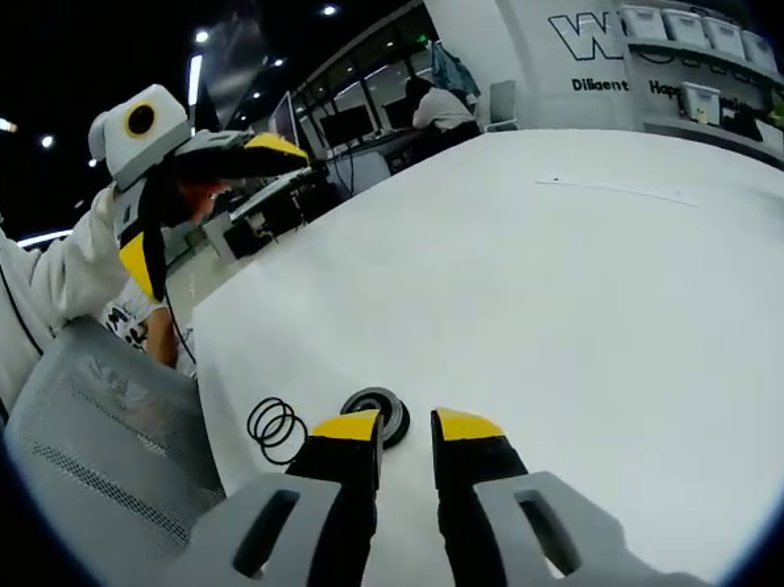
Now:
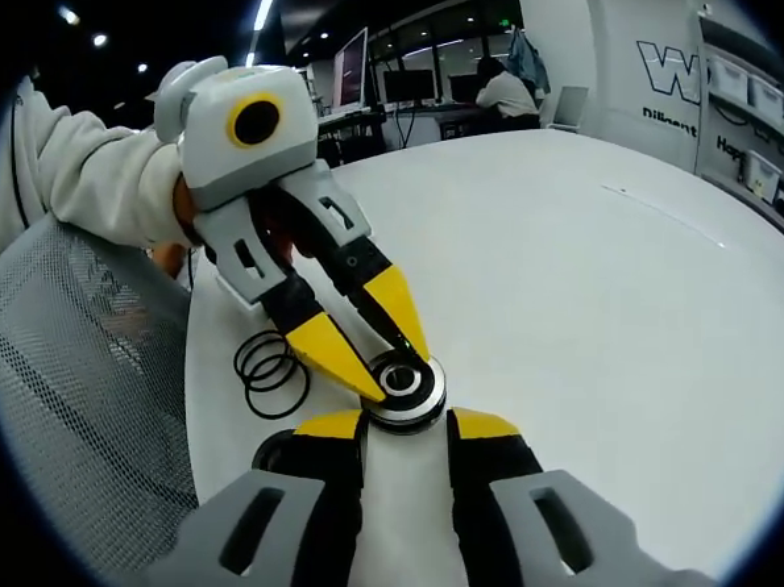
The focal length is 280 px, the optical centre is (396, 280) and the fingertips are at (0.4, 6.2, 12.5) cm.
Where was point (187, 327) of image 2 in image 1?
[201, 406]
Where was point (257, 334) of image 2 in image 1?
[261, 402]
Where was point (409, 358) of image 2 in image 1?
[376, 394]
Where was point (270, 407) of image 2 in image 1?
[282, 456]
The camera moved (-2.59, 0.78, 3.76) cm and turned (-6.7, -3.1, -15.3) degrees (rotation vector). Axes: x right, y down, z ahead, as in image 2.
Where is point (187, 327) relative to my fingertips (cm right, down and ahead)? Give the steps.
Match in image 1: (201, 406)
Lens distortion: too large to triangulate
Estimated depth: about 20.8 cm
Right of the camera: about -19.7 cm
Down from the camera: about 4.4 cm
Offset = (right, down, depth) - fingertips = (-19.7, 4.4, 20.8) - (0.4, 6.2, 12.5) = (-20.1, -1.8, 8.3) cm
Between the fingers? no
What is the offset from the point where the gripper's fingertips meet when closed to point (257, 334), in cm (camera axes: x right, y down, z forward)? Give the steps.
Match in image 1: (261, 402)
Lens distortion: too large to triangulate
Estimated depth: about 18.7 cm
Right of the camera: about -10.3 cm
Down from the camera: about 4.0 cm
Offset = (right, down, depth) - fingertips = (-10.3, 4.0, 18.7) - (0.4, 6.2, 12.5) = (-10.7, -2.2, 6.2) cm
Between the fingers? no
